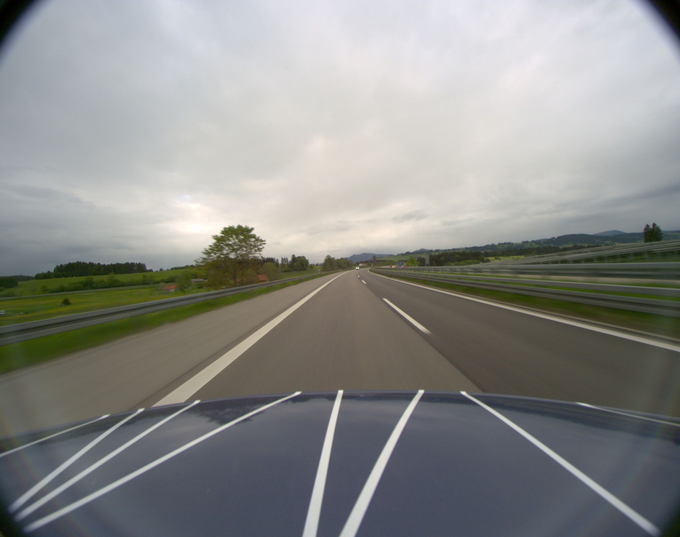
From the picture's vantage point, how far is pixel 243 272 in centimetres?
2642

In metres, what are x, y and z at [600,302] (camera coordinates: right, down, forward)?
(6.55, 0.80, 6.04)

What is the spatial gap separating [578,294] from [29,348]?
1379cm

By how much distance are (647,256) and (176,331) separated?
70308mm

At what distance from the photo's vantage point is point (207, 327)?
719 centimetres

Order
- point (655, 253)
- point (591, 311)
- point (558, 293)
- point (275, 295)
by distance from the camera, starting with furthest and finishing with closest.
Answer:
1. point (655, 253)
2. point (275, 295)
3. point (558, 293)
4. point (591, 311)

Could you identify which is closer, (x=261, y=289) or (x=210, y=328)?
(x=210, y=328)

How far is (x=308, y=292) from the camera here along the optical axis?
16.8 metres

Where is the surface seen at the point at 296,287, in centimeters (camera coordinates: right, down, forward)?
(-402, 148, 2159)

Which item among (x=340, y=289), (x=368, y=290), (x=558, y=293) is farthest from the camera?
(x=340, y=289)

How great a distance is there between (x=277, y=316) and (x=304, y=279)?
940 inches

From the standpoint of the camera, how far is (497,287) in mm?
10165

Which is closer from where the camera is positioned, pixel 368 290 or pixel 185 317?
pixel 185 317

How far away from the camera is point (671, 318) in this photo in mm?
4725

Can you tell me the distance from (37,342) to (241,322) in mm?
4176

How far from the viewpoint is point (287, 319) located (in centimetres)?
803

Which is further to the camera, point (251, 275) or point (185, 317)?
point (251, 275)

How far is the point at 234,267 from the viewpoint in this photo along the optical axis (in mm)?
28674

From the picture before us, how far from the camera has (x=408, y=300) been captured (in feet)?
38.1

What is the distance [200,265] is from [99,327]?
76.6 feet

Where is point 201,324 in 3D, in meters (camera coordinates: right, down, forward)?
(-4.48, 1.71, 7.62)

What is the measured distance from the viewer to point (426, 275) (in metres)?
21.4

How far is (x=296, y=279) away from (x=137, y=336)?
2017cm
